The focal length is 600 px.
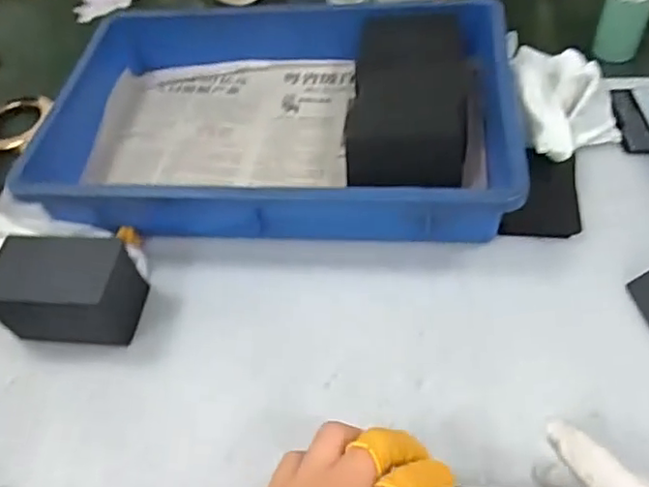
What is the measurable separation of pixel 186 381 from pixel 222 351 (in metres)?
0.03

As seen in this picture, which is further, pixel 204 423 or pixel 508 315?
pixel 508 315

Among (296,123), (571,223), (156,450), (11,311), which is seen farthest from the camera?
(296,123)

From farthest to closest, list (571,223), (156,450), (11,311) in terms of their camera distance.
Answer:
(571,223) > (11,311) > (156,450)

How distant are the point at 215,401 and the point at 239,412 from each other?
18 mm

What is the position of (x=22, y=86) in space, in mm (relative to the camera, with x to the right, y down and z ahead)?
(-375, -194, 752)

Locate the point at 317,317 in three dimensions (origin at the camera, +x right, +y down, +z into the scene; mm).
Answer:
(-5, 52, 420)

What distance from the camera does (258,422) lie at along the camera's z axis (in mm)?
370

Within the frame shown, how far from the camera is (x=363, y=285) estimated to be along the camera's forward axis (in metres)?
0.43

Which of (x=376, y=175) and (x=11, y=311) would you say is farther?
(x=376, y=175)

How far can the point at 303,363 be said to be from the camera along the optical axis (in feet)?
1.30

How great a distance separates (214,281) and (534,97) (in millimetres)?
292

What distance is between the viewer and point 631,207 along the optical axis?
1.484 ft

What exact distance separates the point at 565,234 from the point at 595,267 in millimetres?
33

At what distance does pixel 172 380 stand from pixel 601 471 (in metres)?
0.26

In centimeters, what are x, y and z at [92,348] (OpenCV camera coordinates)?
(-16.1, 7.2, 41.5)

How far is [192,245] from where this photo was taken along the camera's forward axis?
0.46 m

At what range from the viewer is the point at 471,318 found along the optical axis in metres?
0.41

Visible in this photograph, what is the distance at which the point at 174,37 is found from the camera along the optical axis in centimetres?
57.7

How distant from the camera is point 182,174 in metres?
0.50

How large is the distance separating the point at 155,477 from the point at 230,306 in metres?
0.13

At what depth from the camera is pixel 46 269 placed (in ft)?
1.27

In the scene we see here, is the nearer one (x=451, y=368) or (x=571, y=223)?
(x=451, y=368)
